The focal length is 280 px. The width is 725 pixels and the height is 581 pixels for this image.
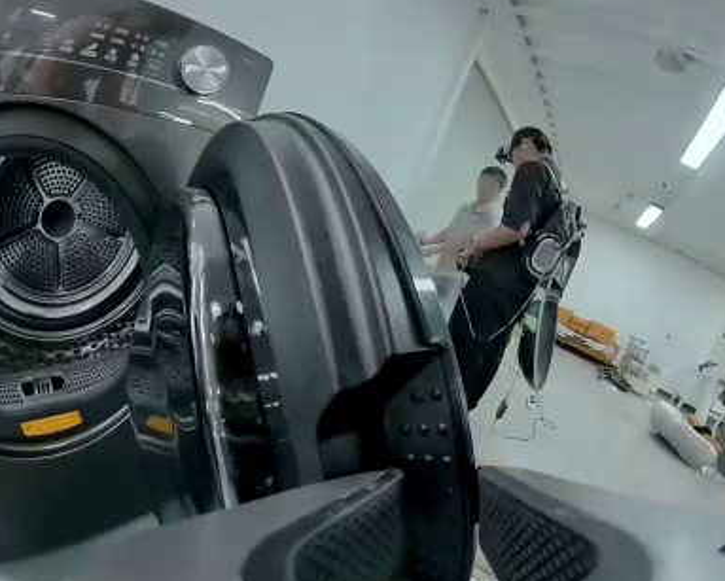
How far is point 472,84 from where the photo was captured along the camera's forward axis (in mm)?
1982

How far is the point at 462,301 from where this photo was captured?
1228mm

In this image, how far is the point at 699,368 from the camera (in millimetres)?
2587

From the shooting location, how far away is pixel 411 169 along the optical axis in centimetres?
180.7

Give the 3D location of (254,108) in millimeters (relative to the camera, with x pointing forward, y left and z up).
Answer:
(402, 169, 268)

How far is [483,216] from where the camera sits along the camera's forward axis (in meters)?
1.777

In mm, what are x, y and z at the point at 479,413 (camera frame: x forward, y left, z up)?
(1668, -760, -825)

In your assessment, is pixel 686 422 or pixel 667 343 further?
pixel 667 343

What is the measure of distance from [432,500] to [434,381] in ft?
0.158

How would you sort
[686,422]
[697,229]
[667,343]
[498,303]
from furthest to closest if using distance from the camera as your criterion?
[667,343] → [697,229] → [686,422] → [498,303]

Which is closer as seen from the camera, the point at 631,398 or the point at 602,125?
the point at 602,125

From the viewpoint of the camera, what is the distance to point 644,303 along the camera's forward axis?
3.500 metres

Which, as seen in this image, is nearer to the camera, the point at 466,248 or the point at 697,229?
the point at 466,248

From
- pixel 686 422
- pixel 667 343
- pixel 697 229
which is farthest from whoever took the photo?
pixel 667 343

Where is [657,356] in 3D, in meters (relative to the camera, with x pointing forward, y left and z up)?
(3.262, -5.212, -1.055)

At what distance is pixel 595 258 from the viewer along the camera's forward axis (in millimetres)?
4185

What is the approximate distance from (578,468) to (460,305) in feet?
4.441

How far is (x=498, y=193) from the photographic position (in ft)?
5.818

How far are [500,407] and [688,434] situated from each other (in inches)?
99.84

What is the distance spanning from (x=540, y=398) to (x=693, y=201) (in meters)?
3.320

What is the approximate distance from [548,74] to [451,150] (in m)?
1.352

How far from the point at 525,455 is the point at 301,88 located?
2.178 m

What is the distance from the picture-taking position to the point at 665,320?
3.196m
